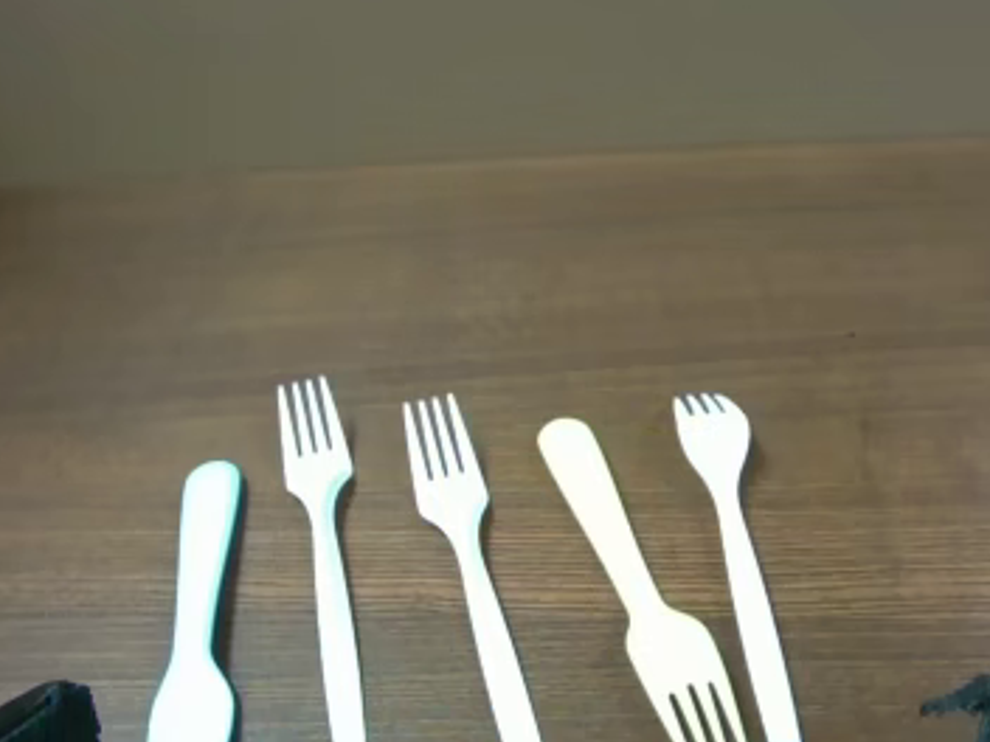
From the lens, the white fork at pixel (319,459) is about 37.5 centimeters away.
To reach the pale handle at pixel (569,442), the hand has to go right.
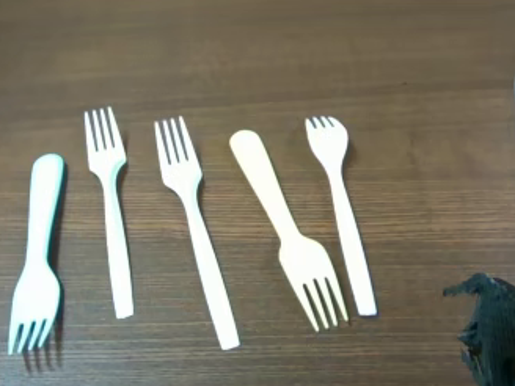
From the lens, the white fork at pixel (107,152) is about 37.5 centimeters away.
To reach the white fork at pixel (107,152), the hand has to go left.
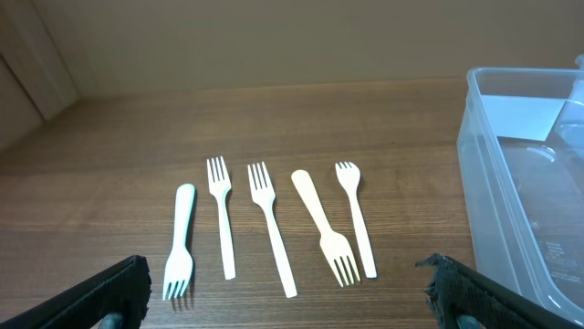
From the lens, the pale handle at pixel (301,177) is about 37.0 centimeters away.
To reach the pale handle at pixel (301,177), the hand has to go right.
